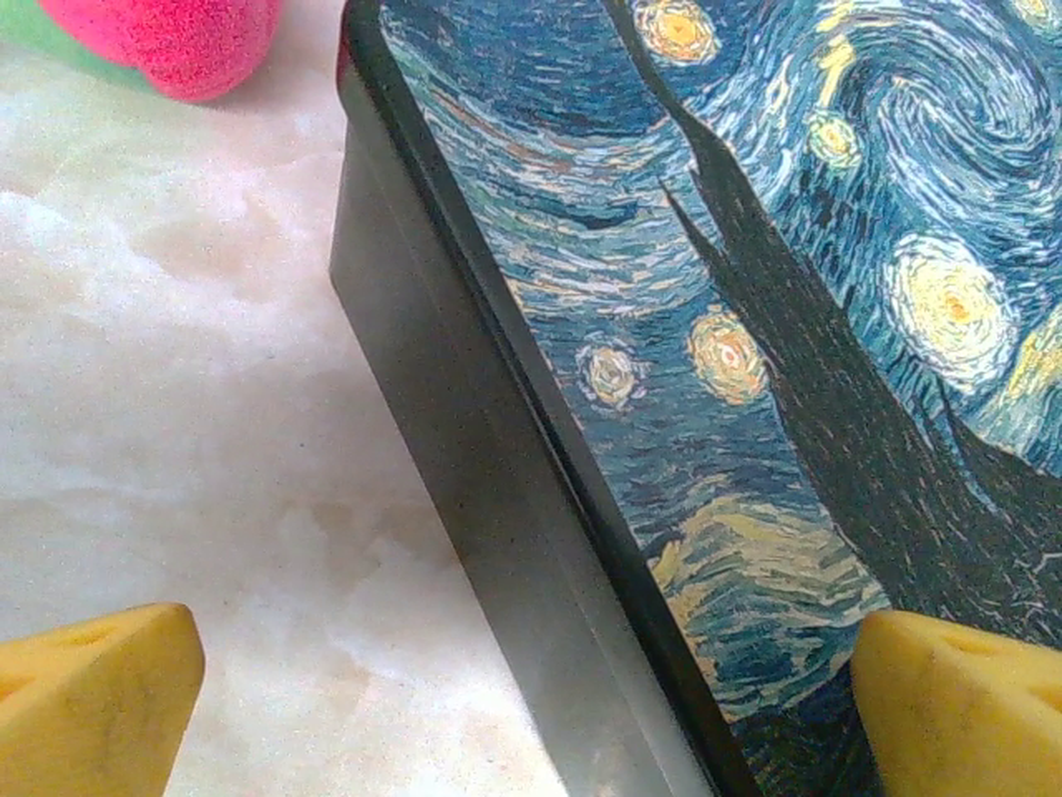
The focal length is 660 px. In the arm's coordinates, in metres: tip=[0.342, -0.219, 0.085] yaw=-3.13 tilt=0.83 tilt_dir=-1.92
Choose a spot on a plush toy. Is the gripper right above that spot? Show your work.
Plush toy: at (193, 48)
Going straight down, the gripper lands at: (418, 628)
Offset right in the image ≈ -0.061 m
Offset up in the image ≈ 0.110 m
Image right, in the arm's axes = (cos(yaw), sin(yaw)) = (cos(-3.13), sin(-3.13)) = (-1.000, -0.012)
Image up, in the arm's axes = (-sin(yaw), cos(yaw)) = (0.012, -1.000)
Move = offset right × image right + offset up × image up = -0.061 × (-1.000, -0.012) + 0.110 × (0.012, -1.000) = (0.062, -0.109) m
Goal = tip + move = (0.342, -0.219) + (0.062, -0.109) = (0.404, -0.328) m
Distance to move = √(0.062² + (-0.109)²) = 0.125 m
Lined up (within 0.02 m)? 0.125 ≥ 0.02, so no
